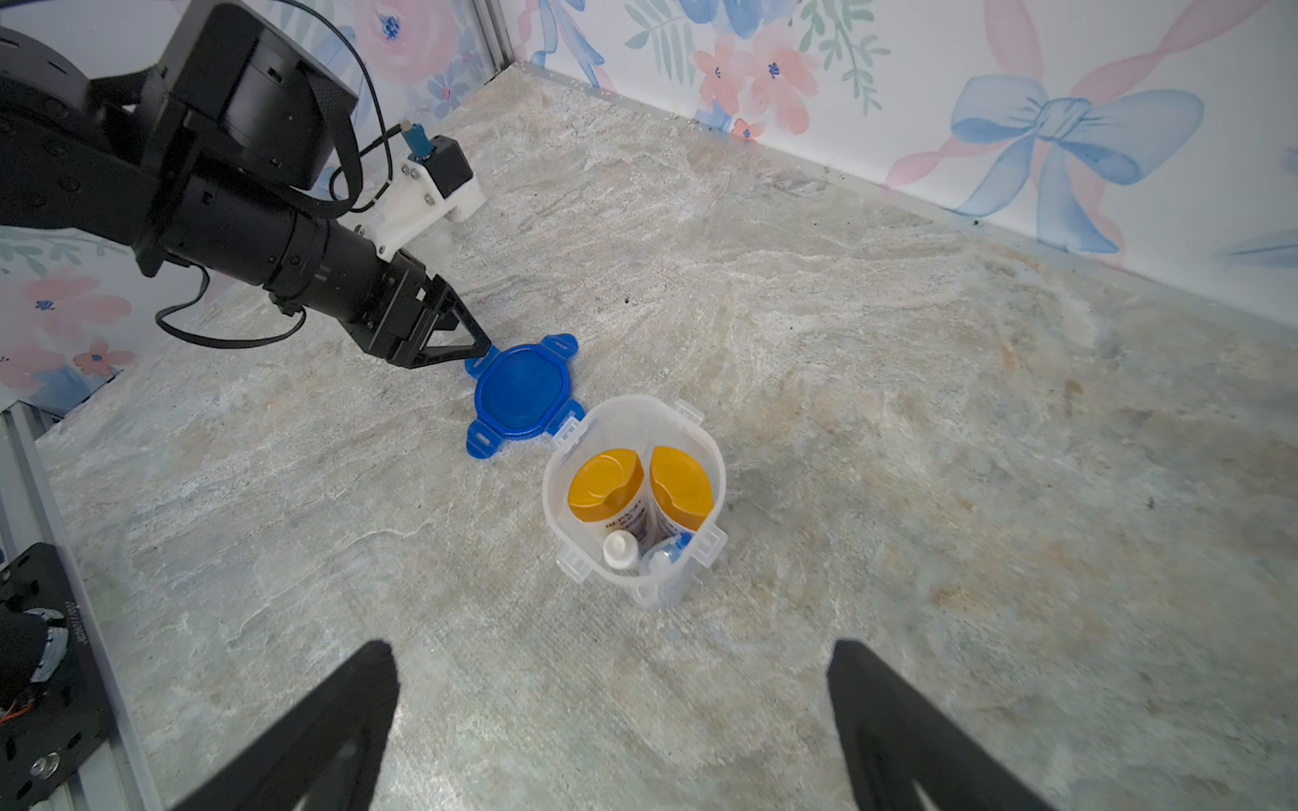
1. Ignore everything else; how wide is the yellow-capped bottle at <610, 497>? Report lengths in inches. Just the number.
1.7
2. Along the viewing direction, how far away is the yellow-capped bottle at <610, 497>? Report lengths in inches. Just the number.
8.9
